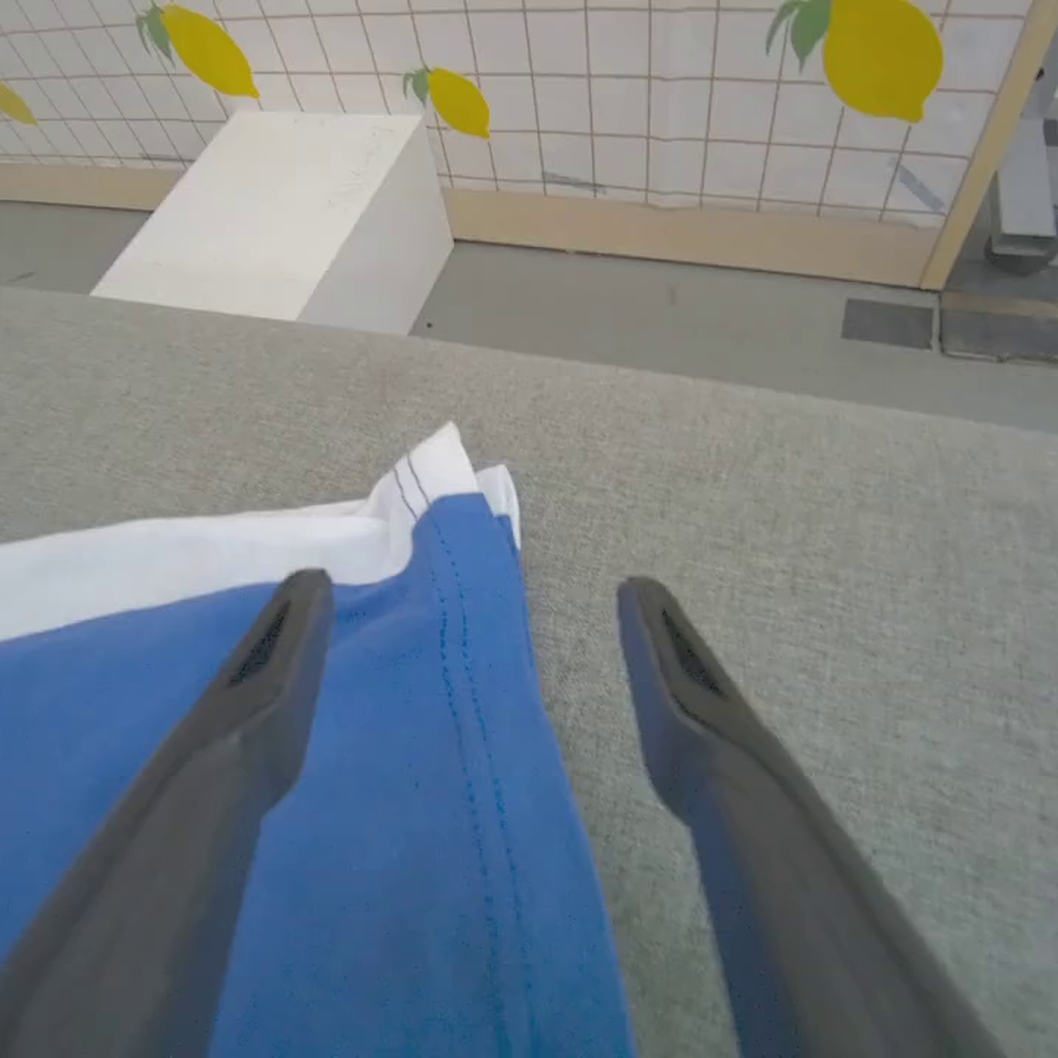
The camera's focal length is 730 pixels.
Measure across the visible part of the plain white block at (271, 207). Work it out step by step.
Physical size ≈ 28.0 cm
Endpoints: (168, 195), (450, 230)
Apparent size = sqrt((450 - 168)^2 + (230 - 195)^2) = 284 px
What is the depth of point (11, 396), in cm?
26.1
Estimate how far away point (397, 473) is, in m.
0.187
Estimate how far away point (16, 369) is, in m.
0.270
